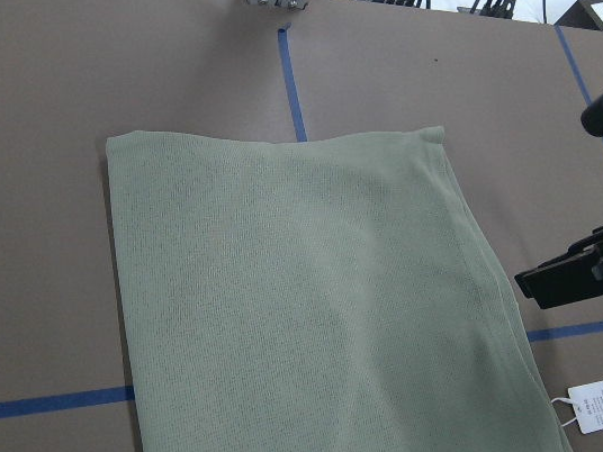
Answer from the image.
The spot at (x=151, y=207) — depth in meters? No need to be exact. 0.42 m.
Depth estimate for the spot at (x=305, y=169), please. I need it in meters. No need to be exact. 0.49 m.
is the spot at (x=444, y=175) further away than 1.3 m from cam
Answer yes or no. No.
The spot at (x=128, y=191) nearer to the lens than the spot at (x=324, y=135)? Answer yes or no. Yes.
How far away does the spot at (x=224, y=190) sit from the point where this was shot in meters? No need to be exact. 0.45 m.
